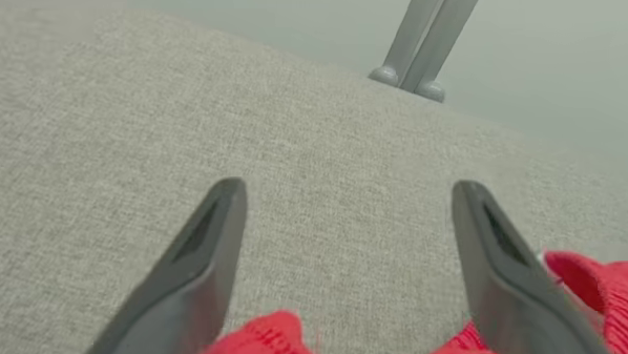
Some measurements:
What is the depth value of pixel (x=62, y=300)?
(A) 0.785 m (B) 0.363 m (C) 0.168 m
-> C
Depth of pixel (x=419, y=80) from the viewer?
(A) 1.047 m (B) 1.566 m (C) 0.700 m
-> C
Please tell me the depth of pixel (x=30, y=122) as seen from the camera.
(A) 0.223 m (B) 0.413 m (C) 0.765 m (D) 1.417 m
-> A
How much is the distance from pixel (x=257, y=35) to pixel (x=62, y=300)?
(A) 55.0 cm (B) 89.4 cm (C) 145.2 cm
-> A
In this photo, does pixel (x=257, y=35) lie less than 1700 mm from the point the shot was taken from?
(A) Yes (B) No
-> A
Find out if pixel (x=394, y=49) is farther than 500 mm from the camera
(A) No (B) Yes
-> B
